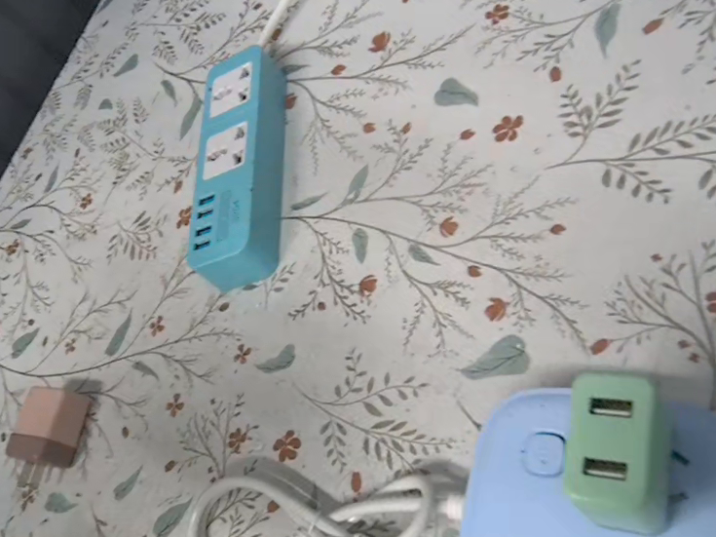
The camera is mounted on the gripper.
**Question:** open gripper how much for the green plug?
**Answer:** 3.1 centimetres

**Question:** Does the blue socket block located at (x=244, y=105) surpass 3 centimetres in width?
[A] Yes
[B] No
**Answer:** [A]

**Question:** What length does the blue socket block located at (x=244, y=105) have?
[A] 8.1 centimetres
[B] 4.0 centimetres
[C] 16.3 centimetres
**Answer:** [C]

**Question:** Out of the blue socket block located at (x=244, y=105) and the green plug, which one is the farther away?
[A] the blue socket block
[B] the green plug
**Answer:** [A]

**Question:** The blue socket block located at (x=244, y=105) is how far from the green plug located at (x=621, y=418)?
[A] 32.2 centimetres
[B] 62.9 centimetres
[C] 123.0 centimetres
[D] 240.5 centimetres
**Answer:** [A]

